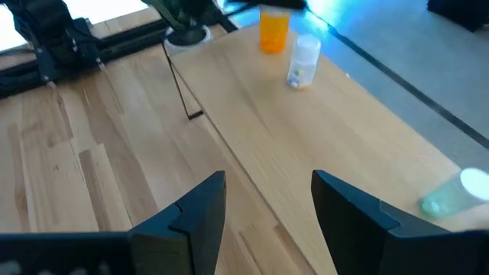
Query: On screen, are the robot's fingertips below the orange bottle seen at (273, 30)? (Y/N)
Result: Y.
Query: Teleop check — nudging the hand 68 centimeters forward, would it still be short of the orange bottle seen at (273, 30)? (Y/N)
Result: N.
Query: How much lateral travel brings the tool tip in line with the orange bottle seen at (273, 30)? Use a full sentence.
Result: Lining my fingers up with the orange bottle seen at (273, 30) takes a sideways move of 2.4 centimeters to the right.
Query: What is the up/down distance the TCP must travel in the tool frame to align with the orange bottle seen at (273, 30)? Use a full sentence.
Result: In the gripper frame, the orange bottle seen at (273, 30)'s up/down displacement from the approach line is 7.6 centimeters up.
